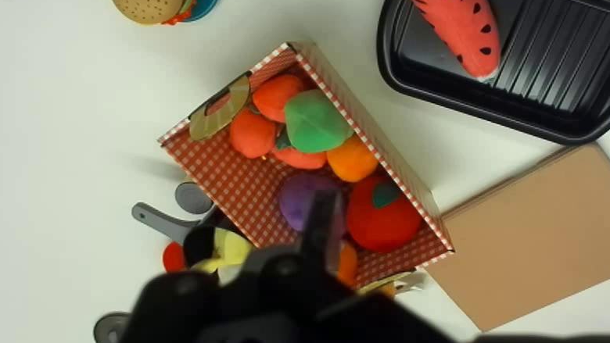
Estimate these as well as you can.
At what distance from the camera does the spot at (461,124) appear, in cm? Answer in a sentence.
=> The spot at (461,124) sits 60 cm from the camera.
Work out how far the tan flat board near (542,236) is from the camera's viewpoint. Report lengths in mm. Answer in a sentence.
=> Relative to the camera, the tan flat board near (542,236) sits at a depth of 635 mm.
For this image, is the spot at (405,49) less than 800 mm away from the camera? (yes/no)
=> Yes.
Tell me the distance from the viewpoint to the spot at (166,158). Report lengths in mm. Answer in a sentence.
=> The estimated depth of the spot at (166,158) from the camera is 723 mm.
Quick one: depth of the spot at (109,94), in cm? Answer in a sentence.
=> The z-distance from the camera to the spot at (109,94) is 69 cm.
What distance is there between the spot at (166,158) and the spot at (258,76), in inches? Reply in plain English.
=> Straight-line distance, the spot at (166,158) to the spot at (258,76): 9 in.
